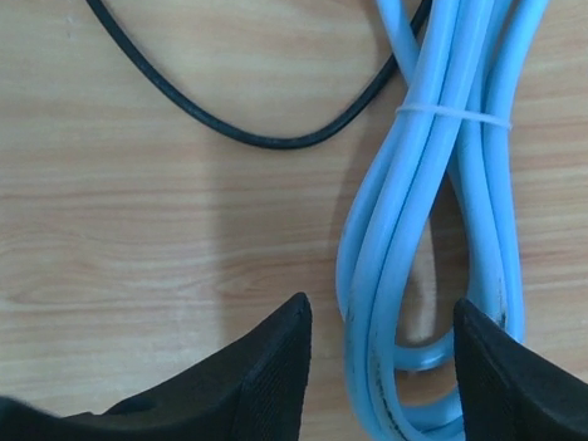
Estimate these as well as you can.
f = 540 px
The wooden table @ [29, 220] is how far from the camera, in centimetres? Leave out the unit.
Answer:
16.4
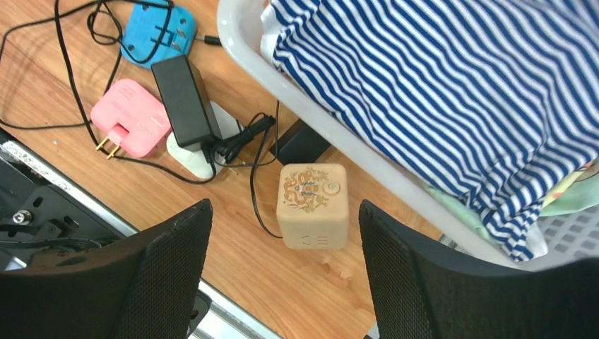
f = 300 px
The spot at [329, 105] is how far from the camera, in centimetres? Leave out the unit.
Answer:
25.2
